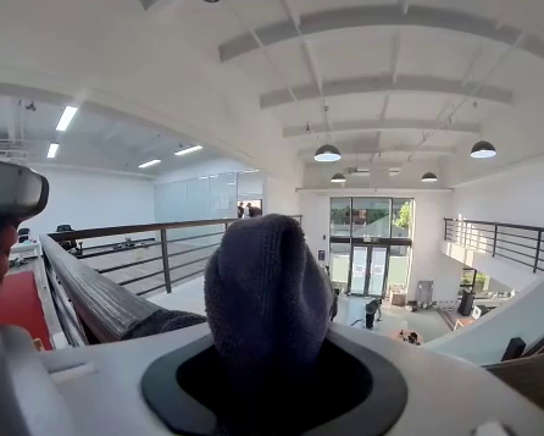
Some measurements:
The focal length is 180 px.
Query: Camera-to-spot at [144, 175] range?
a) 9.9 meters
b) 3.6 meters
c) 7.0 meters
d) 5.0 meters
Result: d) 5.0 meters
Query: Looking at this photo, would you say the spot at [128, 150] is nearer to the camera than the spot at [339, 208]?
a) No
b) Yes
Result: b) Yes
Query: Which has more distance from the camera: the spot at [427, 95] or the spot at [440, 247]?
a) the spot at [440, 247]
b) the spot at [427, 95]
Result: a) the spot at [440, 247]
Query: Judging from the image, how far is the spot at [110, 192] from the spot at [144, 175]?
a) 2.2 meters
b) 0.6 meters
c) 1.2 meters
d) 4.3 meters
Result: c) 1.2 meters
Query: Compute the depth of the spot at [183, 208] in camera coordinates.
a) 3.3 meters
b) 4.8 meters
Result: b) 4.8 meters
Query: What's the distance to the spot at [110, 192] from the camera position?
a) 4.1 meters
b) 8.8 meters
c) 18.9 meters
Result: a) 4.1 meters
